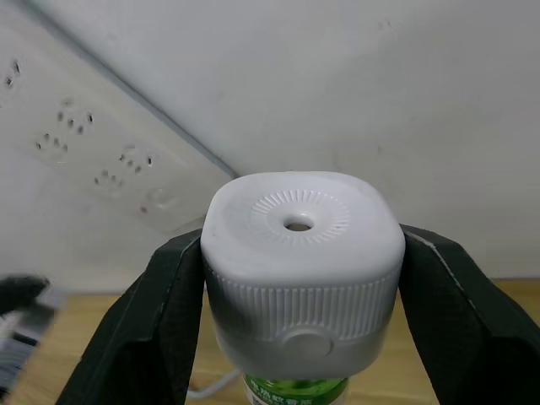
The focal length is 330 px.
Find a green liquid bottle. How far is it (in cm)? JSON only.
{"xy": [261, 391], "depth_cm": 9.7}
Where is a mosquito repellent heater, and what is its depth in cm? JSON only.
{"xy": [302, 246], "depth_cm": 8.1}
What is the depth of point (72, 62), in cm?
20.3
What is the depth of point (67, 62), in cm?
20.3
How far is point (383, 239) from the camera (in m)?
0.083
